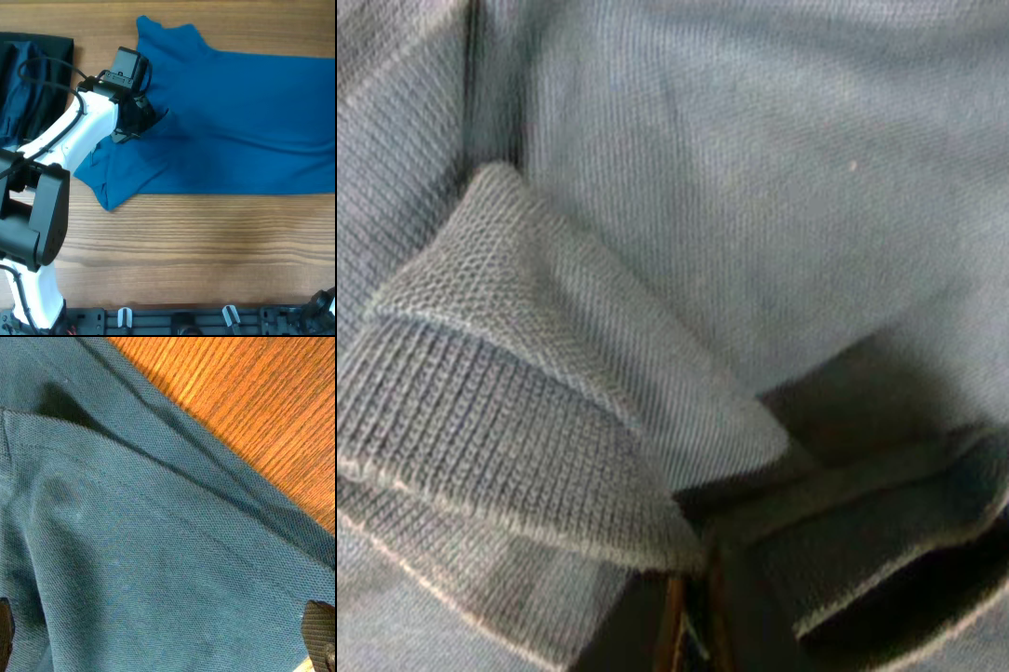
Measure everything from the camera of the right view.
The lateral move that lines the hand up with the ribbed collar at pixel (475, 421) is 3 cm to the left.
